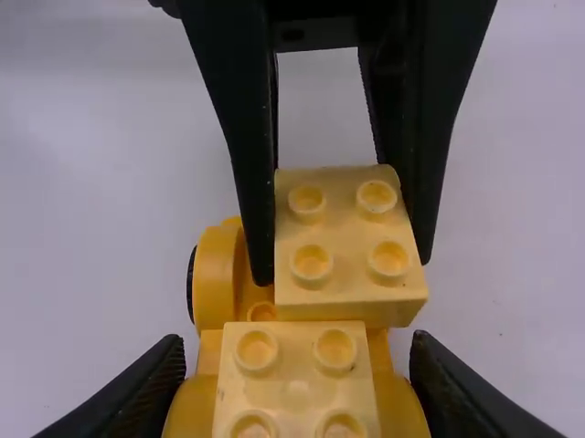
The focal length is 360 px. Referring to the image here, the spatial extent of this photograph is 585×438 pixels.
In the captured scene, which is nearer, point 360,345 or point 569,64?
point 360,345

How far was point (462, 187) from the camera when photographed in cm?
16.0

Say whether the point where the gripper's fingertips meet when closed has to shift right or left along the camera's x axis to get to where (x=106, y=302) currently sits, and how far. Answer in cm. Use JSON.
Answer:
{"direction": "left", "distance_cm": 6.6}

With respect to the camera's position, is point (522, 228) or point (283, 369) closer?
point (283, 369)

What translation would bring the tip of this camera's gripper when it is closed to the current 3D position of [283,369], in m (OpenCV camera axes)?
(-0.003, -0.005, -0.022)

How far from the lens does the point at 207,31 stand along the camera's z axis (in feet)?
0.22

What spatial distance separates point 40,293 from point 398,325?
122mm

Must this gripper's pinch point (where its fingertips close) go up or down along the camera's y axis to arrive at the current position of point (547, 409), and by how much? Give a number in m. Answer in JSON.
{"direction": "down", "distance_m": 0.019}

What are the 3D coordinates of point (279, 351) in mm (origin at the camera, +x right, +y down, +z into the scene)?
(-3, 27, 75)

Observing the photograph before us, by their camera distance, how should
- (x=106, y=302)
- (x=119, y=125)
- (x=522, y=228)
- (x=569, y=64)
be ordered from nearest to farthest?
1. (x=106, y=302)
2. (x=522, y=228)
3. (x=119, y=125)
4. (x=569, y=64)

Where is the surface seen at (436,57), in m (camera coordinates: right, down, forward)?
(0.028, -0.033, 0.071)

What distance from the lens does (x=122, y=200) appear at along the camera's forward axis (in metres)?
0.15

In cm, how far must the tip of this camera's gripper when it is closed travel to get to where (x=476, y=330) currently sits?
6.4

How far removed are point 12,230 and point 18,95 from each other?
0.365 ft

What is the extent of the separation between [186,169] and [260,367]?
0.390 ft

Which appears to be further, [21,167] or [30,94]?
[30,94]

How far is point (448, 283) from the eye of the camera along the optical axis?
0.13 meters

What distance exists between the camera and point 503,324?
11.9 centimetres

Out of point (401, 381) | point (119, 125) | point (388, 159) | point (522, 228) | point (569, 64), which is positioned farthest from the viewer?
point (569, 64)

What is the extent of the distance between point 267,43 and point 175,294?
0.296ft

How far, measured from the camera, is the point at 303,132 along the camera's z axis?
18.5cm

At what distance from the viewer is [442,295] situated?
0.413ft

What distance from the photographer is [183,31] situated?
26.4 centimetres

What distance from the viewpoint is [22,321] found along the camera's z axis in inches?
4.70

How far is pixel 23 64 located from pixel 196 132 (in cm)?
14.5

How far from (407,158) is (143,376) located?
0.07 metres

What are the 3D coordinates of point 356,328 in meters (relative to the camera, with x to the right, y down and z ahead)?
(0.014, 0.023, 0.079)
